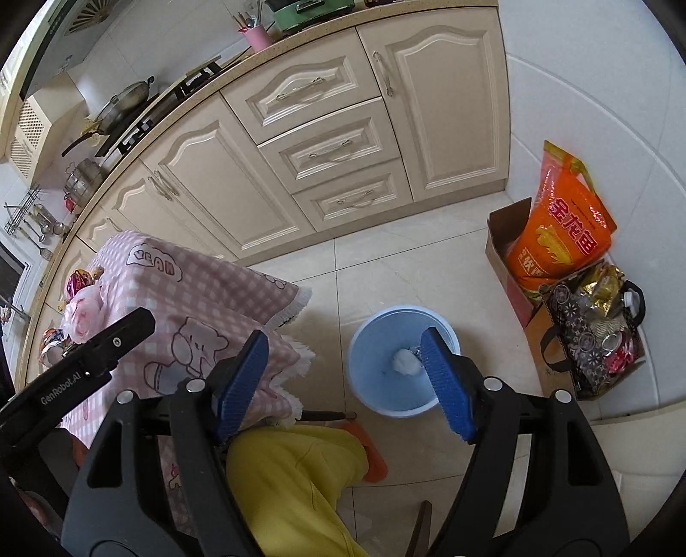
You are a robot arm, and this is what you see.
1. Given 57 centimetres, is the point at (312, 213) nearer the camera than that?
no
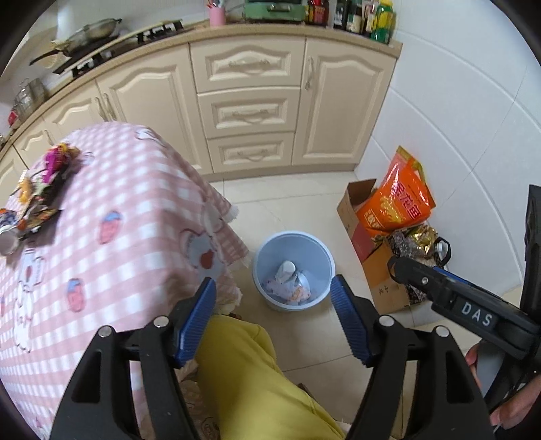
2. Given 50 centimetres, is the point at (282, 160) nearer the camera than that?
no
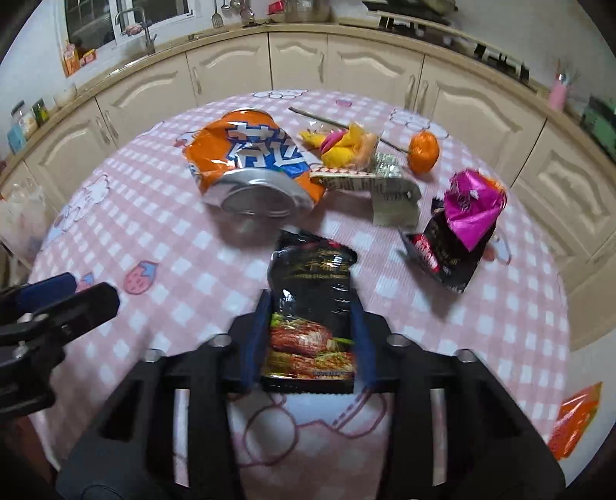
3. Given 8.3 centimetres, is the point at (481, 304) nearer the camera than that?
no
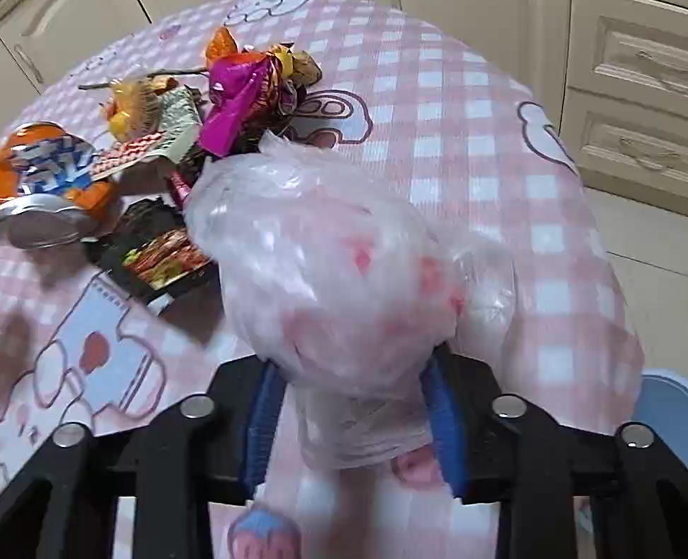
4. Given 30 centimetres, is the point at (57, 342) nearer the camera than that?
yes
